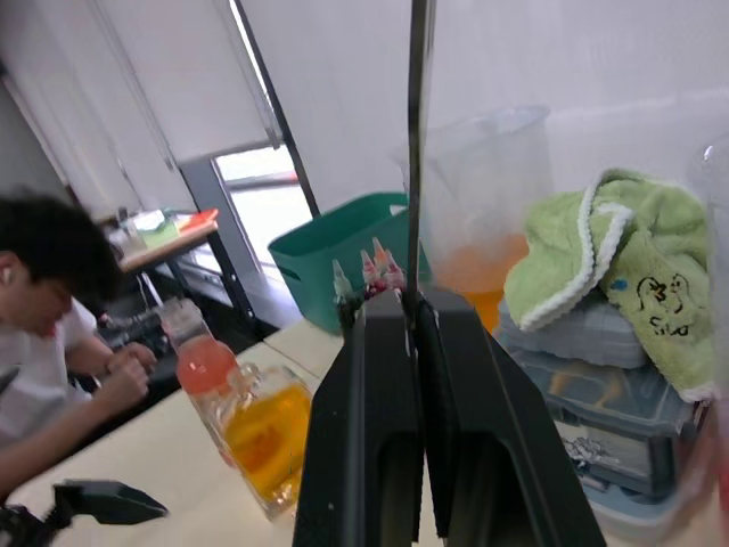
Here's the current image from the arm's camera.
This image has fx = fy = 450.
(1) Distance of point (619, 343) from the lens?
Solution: Close to 0.322 m.
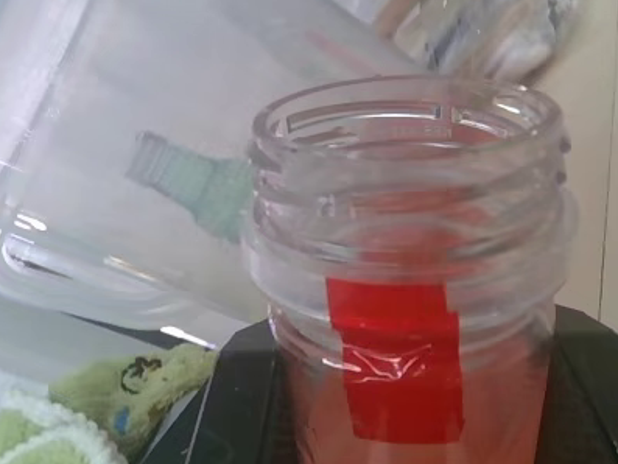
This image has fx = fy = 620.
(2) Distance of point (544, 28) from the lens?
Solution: Close to 0.358 m.
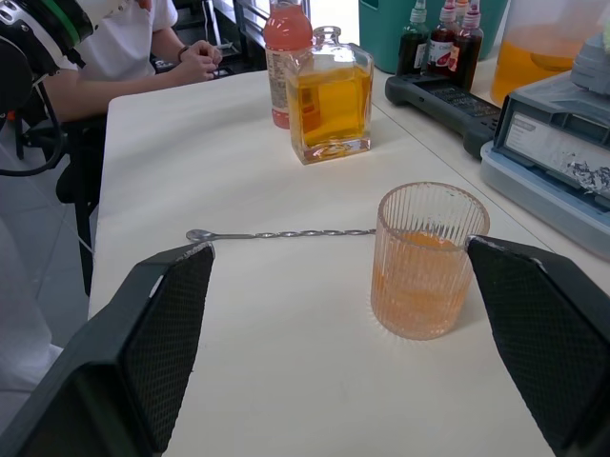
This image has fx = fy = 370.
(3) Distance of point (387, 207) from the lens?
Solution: Close to 0.249 m.
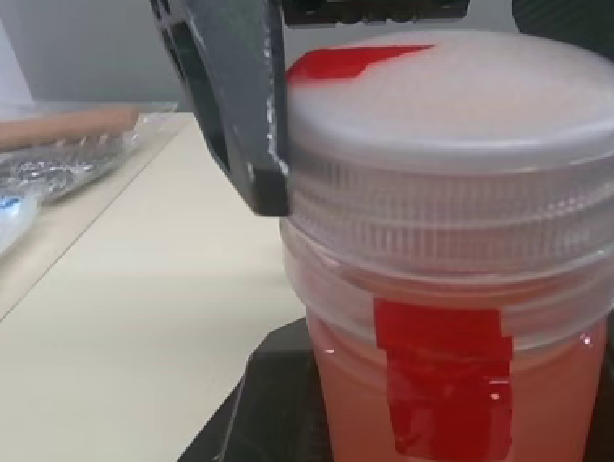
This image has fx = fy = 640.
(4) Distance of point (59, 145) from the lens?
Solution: Close to 0.554 m.
